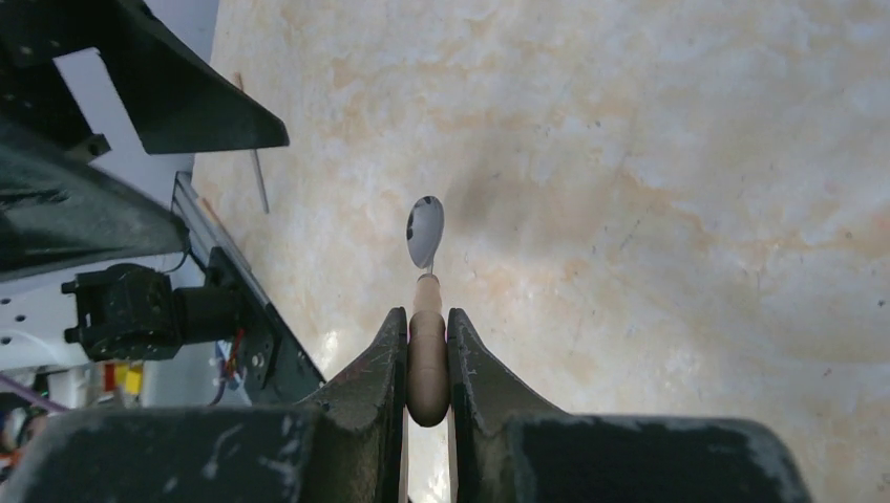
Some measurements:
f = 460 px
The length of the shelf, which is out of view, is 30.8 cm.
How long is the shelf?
The shelf is 30.8 cm long.
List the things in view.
spoon, black gripper fingers, marbled surface, robot parts
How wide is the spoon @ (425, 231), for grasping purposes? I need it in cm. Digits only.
1.9
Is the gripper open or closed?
The gripper at the bottom is closed around a wooden handle.
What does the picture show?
A robot gripper holds a spoon with a wooden handle above a marbled beige surface, with dark robot parts on the left.
